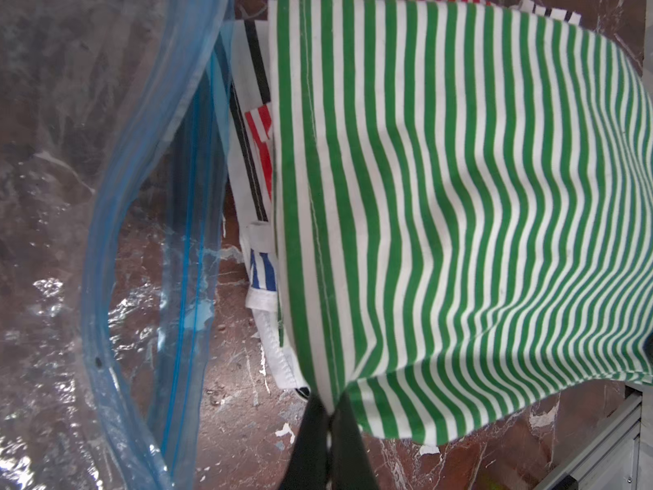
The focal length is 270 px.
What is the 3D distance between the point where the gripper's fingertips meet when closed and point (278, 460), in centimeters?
14.0

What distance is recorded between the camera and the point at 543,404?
334 millimetres

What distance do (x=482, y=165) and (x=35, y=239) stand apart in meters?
0.220

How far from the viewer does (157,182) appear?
5.68 inches

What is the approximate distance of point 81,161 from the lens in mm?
131

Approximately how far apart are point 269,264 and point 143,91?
0.339 ft

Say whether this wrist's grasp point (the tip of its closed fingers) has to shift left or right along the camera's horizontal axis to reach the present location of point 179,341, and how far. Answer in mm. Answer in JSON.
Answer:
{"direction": "left", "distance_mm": 84}

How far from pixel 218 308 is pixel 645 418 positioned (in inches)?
28.50

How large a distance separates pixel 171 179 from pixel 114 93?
44 mm

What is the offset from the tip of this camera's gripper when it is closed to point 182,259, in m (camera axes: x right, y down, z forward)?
(-0.081, -0.042, 0.057)

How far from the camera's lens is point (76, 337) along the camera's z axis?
0.137m

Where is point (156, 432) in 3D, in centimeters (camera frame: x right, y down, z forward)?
(-9.7, 10.1, 15.8)

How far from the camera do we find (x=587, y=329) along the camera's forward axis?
204 millimetres

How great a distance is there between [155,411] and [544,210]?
0.245 meters

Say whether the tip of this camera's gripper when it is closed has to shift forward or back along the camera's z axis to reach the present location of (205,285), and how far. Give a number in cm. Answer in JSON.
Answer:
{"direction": "forward", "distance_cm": 6.4}

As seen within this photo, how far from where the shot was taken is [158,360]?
154mm

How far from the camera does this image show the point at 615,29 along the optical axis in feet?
1.014

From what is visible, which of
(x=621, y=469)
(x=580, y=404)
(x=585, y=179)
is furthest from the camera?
(x=621, y=469)

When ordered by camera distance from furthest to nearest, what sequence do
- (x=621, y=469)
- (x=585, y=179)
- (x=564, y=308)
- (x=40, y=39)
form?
(x=621, y=469) → (x=564, y=308) → (x=585, y=179) → (x=40, y=39)

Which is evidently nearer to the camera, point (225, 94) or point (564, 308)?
point (225, 94)

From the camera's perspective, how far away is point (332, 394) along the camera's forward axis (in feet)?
0.282

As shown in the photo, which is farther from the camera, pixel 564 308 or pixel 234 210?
pixel 564 308

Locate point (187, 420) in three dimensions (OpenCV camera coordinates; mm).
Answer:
(-83, 98, 165)

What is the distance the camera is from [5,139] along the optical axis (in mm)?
120

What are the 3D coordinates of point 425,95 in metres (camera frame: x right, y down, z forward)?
(0.049, -0.069, 0.135)

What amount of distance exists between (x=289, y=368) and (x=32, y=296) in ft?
0.417

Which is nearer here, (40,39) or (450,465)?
(40,39)
